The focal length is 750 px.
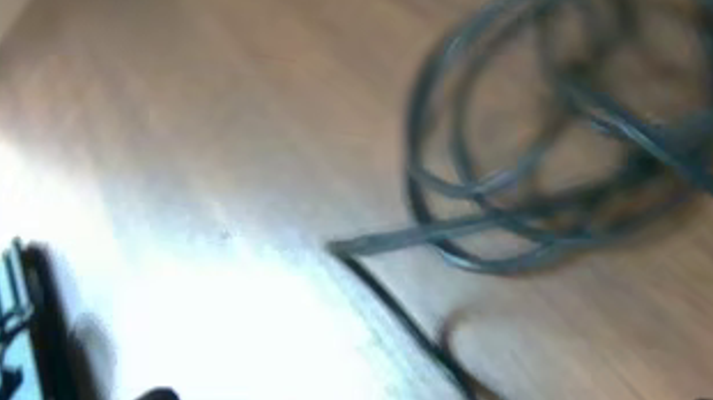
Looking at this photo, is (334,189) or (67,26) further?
(67,26)

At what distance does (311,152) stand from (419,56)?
84 millimetres

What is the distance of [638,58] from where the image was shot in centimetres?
30.7

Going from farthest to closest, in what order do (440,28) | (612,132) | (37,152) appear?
(37,152) > (440,28) > (612,132)

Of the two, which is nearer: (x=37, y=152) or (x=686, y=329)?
(x=686, y=329)

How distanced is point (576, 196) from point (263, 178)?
0.686ft

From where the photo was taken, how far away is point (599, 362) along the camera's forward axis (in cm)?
27.3

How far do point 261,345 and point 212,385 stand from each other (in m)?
0.04

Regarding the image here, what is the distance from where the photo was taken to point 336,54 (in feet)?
1.47

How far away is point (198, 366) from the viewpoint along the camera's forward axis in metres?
0.43

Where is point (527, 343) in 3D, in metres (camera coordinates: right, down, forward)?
(0.069, 0.057, 0.296)

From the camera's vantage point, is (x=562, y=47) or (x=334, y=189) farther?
(x=334, y=189)

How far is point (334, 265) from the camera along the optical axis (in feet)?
1.26

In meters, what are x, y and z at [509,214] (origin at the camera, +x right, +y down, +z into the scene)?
(0.068, 0.006, 0.323)

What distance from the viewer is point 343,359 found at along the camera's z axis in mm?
359

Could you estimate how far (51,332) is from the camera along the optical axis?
0.54 m

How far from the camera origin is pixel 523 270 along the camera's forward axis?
0.31 metres

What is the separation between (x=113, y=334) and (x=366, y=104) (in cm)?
22.7

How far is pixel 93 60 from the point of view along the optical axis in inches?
26.86

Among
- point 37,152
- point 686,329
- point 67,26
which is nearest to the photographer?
point 686,329

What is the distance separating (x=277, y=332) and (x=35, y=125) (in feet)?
1.40

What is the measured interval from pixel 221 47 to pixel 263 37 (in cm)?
4.4

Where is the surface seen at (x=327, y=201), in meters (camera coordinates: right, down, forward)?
(-0.014, 0.000, 0.407)
